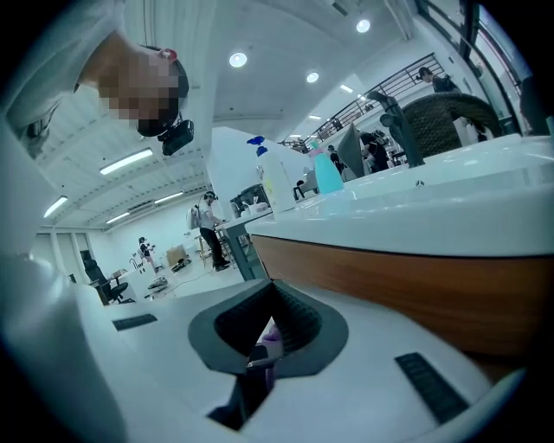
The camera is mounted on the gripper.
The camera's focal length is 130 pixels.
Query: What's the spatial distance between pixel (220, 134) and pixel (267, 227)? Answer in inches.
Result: Just about 154.6 in.
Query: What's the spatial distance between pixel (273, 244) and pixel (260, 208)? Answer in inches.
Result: Just about 32.5 in.
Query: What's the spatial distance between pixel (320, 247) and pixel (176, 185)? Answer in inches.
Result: Just about 196.5 in.
